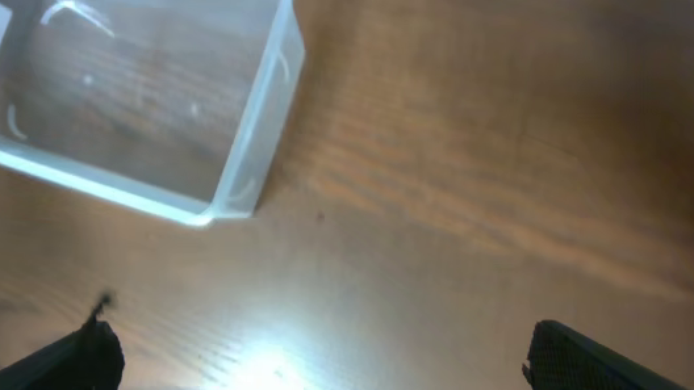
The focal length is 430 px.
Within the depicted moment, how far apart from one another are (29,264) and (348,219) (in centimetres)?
31.1

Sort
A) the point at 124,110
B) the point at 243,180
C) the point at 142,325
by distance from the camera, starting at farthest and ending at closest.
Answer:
the point at 124,110 > the point at 142,325 > the point at 243,180

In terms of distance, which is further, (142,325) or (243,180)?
(142,325)

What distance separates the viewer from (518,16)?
0.36 m

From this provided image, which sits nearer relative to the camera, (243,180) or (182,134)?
(243,180)

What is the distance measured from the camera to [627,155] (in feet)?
1.10

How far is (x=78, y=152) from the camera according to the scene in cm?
39.5

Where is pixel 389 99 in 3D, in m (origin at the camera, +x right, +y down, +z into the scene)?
(0.035, -0.081, 0.364)

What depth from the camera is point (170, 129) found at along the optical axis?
38.6 cm

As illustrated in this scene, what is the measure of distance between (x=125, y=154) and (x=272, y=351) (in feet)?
0.74

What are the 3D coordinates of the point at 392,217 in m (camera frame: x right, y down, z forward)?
(0.036, 0.018, 0.352)

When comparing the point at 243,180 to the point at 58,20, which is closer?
the point at 243,180

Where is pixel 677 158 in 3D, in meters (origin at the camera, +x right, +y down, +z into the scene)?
(0.246, -0.027, 0.332)

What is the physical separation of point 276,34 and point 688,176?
31.6 cm

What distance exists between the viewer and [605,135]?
0.34m

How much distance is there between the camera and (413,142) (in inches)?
14.06

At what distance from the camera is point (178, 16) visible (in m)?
0.40

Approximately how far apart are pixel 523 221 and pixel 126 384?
1.192ft

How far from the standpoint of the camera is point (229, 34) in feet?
1.28

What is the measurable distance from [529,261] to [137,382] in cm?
34.4

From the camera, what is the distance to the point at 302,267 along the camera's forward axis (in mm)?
356

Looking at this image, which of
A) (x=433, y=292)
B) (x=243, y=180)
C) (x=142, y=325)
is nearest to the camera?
(x=243, y=180)

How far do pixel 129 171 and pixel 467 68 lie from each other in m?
0.31
